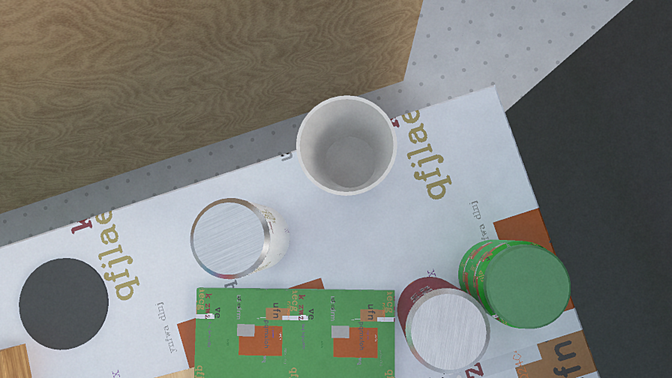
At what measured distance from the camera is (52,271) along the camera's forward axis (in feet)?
1.839

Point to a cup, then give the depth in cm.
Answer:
[346, 145], 55.4 cm

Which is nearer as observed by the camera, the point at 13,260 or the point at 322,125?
the point at 322,125

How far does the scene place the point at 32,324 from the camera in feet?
1.827

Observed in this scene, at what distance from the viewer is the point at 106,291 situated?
21.92 inches

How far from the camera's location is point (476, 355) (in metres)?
0.416

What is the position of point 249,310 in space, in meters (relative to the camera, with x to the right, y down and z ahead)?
(-0.087, 0.122, 0.540)

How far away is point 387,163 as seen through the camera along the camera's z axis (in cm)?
46.1

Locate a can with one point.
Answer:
(442,325)

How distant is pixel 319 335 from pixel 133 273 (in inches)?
8.04

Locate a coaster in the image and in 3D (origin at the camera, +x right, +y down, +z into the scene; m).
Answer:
[64, 304], at (-0.281, 0.119, 0.557)

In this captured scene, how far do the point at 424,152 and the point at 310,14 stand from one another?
10.97 inches

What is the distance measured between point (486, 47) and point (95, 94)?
82.4 centimetres

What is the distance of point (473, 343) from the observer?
41.7 centimetres

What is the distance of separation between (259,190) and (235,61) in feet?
0.988

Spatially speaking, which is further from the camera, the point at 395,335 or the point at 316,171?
the point at 395,335

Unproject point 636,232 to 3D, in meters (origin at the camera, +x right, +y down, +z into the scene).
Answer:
(0.314, 0.046, 0.563)

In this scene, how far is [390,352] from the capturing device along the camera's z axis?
1.734 ft

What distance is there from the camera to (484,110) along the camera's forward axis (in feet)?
1.815

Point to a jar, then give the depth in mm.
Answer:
[516, 282], 420 mm

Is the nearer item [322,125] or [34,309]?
[322,125]
